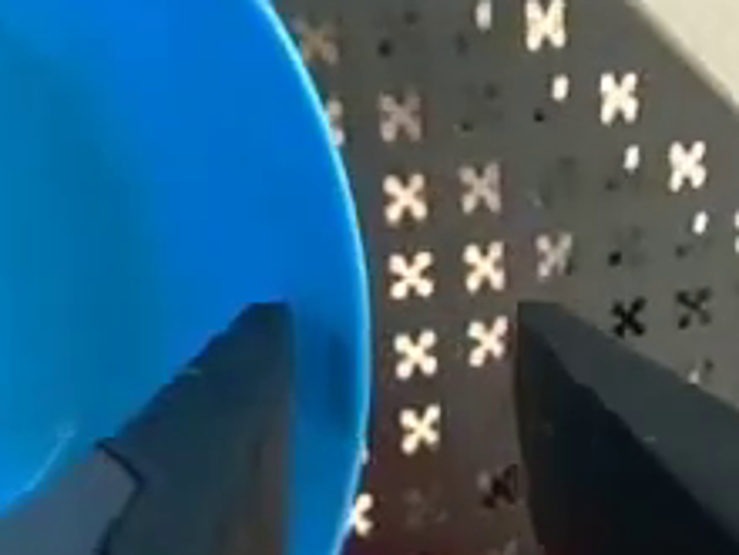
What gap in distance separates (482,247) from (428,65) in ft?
0.088

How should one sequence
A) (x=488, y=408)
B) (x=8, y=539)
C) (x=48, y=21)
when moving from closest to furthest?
(x=8, y=539) < (x=48, y=21) < (x=488, y=408)

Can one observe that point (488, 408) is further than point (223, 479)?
Yes

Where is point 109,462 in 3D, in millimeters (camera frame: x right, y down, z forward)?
(-17, 12, 72)

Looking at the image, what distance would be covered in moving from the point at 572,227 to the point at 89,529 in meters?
0.109

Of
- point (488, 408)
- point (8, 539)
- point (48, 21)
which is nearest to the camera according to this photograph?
point (8, 539)

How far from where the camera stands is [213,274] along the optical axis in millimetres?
119

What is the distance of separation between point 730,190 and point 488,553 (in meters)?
0.066

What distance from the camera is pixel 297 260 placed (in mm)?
107

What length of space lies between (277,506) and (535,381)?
0.026 metres

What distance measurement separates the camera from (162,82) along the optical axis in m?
0.110

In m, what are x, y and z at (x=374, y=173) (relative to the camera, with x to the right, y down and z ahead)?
(0.001, -0.014, 0.149)

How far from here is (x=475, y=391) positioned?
160 mm

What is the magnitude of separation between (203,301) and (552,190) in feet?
0.196

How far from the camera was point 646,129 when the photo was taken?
0.530ft

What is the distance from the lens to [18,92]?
12.0 cm

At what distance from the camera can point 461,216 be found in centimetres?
15.4

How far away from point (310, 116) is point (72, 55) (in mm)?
33

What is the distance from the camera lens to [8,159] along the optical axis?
12.5 centimetres

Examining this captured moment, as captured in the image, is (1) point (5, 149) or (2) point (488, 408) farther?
(2) point (488, 408)

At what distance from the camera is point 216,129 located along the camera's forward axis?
4.26 inches

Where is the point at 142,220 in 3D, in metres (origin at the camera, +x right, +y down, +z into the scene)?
(-0.026, -0.007, 0.123)

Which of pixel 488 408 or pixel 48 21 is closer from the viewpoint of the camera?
pixel 48 21
